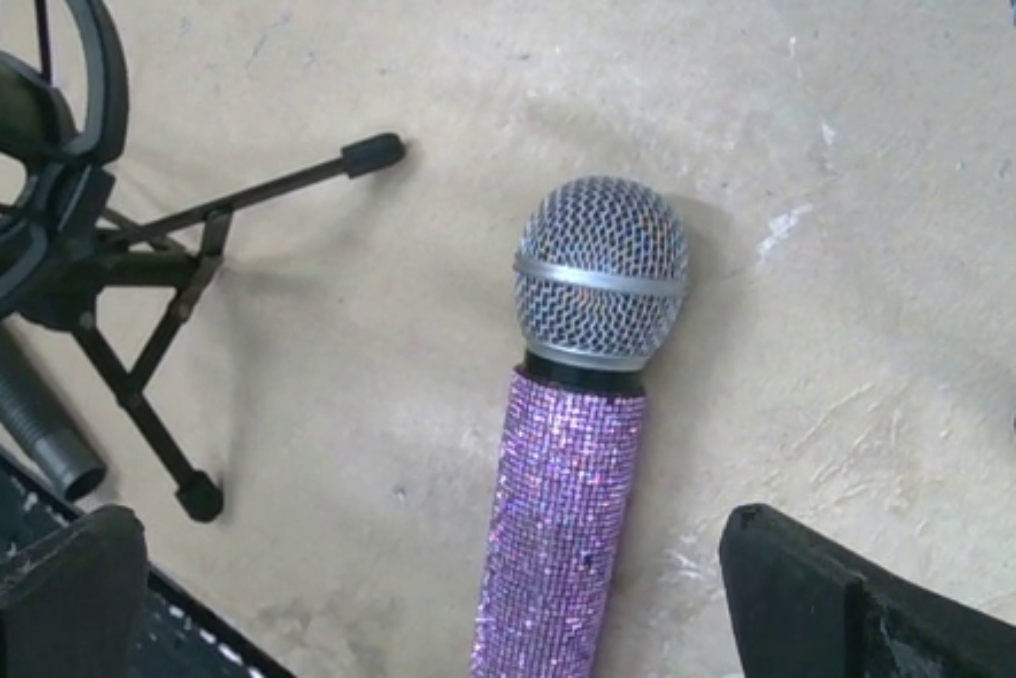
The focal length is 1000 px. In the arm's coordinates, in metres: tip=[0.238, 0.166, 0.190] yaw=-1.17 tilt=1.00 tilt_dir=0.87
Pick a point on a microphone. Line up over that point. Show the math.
Microphone: at (566, 543)
Where the gripper would land: (780, 446)
Gap right in the picture ≈ -0.052 m
Gap up in the picture ≈ -0.028 m
Picture right, in the arm's axes = (cos(yaw), sin(yaw)) = (cos(-1.17), sin(-1.17)) = (0.390, -0.921)
Picture up, in the arm's axes = (-sin(yaw), cos(yaw)) = (0.921, 0.390)
Move = gap right × picture right + gap up × picture up = -0.052 × (0.390, -0.921) + (-0.028) × (0.921, 0.390) = (-0.046, 0.037) m
Target = tip + move = (0.238, 0.166) + (-0.046, 0.037) = (0.192, 0.203) m
Distance to move = √((-0.046)² + 0.037²) = 0.059 m
Lined up to begin with (within 0.02 m)? 0.059 ≥ 0.02, so no
